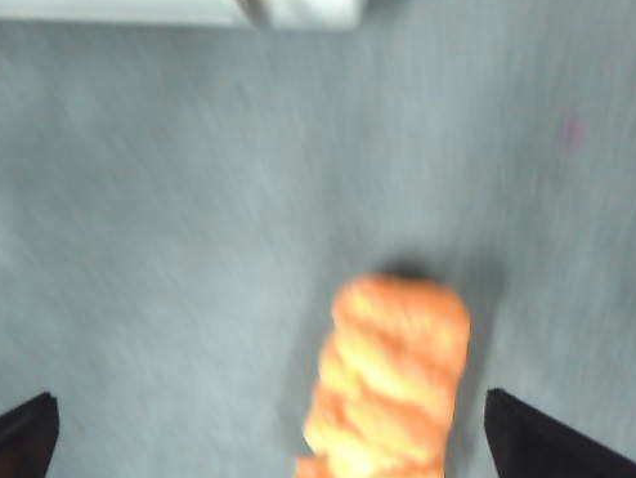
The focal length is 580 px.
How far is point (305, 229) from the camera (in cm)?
29.0
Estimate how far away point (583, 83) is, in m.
0.257
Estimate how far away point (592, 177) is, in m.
0.250
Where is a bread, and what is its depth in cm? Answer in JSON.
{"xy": [383, 414], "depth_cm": 22.7}
